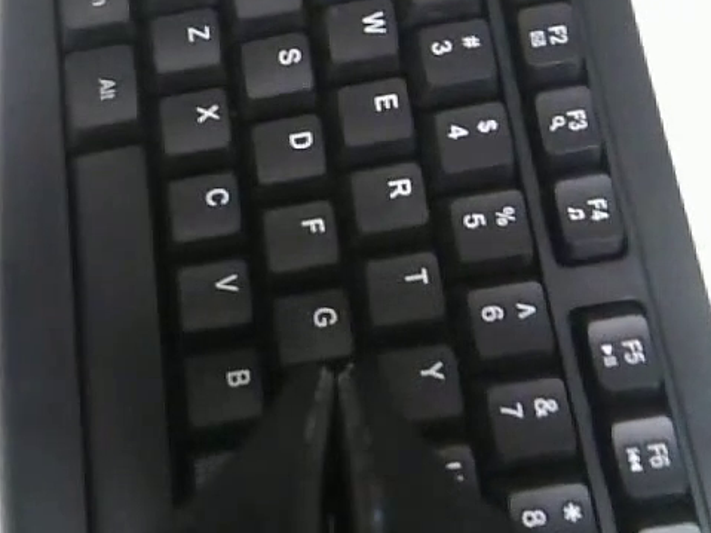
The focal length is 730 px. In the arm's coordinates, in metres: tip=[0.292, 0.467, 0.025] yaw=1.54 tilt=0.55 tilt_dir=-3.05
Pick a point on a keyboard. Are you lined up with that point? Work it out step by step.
Keyboard: at (291, 146)
Going straight down, the gripper lands at: (338, 450)
Offset right in the image ~ -0.011 m
Offset up in the image ~ 0.061 m
Image right, in the arm's axes = (cos(yaw), sin(yaw)) = (cos(1.54), sin(1.54)) = (0.031, 1.000)
Image up, in the arm's axes = (-sin(yaw), cos(yaw)) = (-1.000, 0.031)
Move = offset right * image right + offset up * image up = -0.011 * (0.031, 1.000) + 0.061 * (-1.000, 0.031) = (-0.061, -0.009) m
Target = tip + move = (0.292, 0.467) + (-0.061, -0.009) = (0.231, 0.458) m
Distance to move = sqrt((-0.061)**2 + (-0.009)**2) = 0.062 m
Lined up (within 0.02 m)? 0.062 >= 0.02, so no
